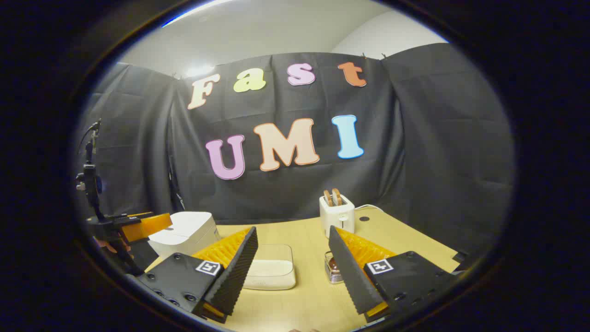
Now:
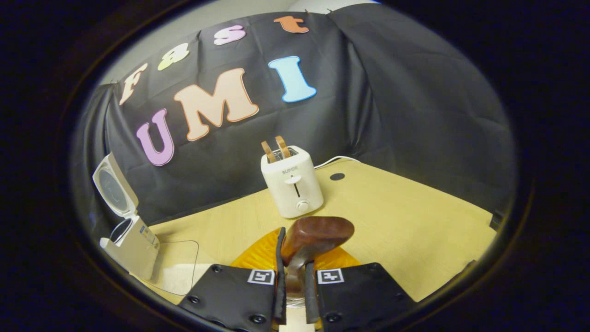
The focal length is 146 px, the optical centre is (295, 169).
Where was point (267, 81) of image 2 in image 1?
[328, 134]
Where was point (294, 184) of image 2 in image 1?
[342, 221]
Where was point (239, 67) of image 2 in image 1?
[310, 117]
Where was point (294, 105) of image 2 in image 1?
[345, 161]
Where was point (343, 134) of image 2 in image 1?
[375, 188]
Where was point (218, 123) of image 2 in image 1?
[287, 163]
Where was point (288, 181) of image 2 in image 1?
[340, 219]
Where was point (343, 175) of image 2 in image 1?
[368, 218]
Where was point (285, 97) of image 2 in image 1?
[340, 154]
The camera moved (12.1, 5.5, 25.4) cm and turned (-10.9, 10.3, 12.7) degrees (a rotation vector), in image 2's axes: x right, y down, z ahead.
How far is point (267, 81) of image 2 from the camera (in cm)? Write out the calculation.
In image 1: (328, 134)
Lens distortion: too large to triangulate
Depth ~ 55.9 cm
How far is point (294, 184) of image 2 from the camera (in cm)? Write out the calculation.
In image 1: (342, 221)
Lens distortion: too large to triangulate
Depth ~ 31.0 cm
